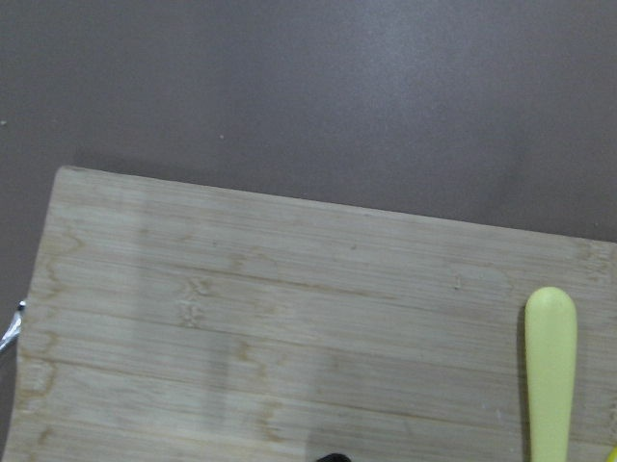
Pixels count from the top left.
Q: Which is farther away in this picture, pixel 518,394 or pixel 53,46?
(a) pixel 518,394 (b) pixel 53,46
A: (b) pixel 53,46
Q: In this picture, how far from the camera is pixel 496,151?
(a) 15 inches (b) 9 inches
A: (b) 9 inches
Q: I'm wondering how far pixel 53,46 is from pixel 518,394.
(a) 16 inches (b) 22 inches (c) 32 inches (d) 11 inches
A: (d) 11 inches
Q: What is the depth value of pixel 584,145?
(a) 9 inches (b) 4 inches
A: (a) 9 inches
